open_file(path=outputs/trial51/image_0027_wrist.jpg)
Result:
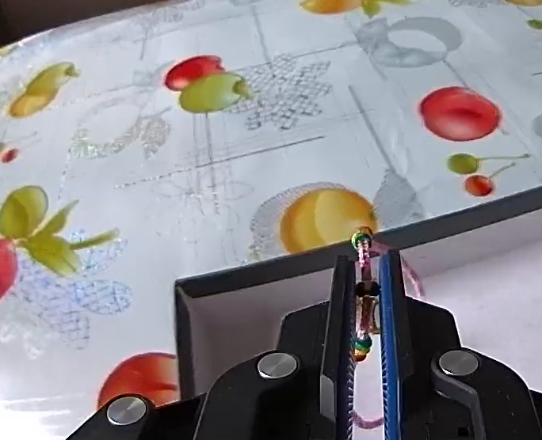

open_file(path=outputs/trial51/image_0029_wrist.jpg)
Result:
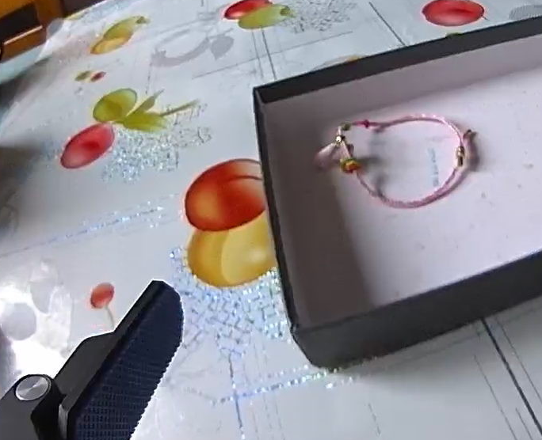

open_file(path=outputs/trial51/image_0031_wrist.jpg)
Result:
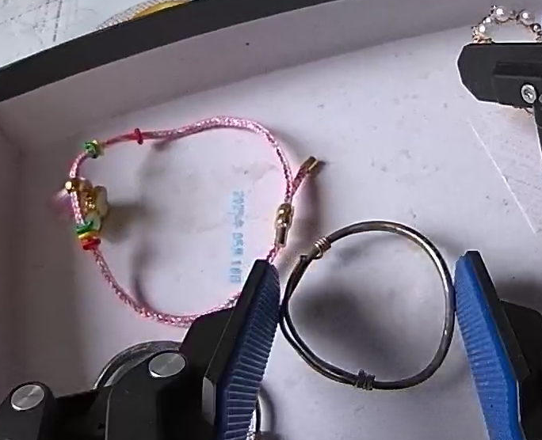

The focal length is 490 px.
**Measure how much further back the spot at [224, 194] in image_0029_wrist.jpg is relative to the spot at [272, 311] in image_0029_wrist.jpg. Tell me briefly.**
Close to 2.5 in.

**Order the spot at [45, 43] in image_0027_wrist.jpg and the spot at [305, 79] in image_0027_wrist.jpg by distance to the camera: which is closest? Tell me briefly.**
the spot at [305, 79] in image_0027_wrist.jpg

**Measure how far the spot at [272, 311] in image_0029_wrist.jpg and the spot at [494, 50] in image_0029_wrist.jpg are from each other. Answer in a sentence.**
That's roughly 8.6 in.

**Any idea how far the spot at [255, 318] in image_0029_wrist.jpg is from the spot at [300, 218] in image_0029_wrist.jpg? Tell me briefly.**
Estimated: 2.4 in.

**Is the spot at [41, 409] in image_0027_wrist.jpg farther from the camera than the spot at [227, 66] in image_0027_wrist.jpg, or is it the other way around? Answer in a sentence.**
The farther one is the spot at [227, 66] in image_0027_wrist.jpg.

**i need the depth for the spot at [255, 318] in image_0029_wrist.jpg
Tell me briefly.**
Roughly 9.2 in.

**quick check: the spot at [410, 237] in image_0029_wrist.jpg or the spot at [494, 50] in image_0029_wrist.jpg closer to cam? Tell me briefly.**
The spot at [410, 237] in image_0029_wrist.jpg, it seems.

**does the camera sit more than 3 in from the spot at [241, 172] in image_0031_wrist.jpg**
Yes.

